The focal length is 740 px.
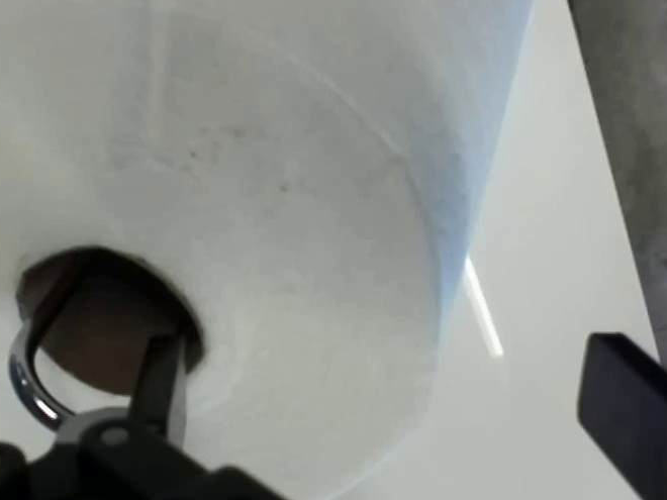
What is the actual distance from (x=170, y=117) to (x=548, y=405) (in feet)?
1.57

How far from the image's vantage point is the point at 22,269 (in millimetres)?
159

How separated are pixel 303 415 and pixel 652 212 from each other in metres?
1.32

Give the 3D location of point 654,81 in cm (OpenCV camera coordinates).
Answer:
(50.9, -27.0, 126.2)

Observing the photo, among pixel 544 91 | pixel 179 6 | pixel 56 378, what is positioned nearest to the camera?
pixel 179 6

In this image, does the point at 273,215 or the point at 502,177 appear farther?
the point at 502,177

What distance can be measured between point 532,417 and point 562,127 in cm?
22.2

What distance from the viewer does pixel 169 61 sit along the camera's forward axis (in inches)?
5.13

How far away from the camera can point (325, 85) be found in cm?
13.1

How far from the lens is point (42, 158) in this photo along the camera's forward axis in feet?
0.47

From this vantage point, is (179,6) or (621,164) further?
(621,164)

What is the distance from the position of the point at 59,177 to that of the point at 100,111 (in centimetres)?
1.8

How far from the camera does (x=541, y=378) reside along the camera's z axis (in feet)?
1.79

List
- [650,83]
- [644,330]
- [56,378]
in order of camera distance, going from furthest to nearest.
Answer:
1. [650,83]
2. [644,330]
3. [56,378]

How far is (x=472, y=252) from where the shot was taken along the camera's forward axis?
1.658 feet

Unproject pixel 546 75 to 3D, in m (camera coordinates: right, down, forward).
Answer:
(0.121, -0.100, 0.445)

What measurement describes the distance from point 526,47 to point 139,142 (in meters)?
0.35

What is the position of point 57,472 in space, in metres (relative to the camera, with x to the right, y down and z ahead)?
(-0.042, 0.034, 0.108)

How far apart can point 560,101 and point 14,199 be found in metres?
0.37

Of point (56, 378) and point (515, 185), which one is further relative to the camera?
point (515, 185)

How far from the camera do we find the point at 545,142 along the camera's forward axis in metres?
0.46

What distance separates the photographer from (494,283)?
514 millimetres

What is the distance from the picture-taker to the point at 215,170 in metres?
0.14
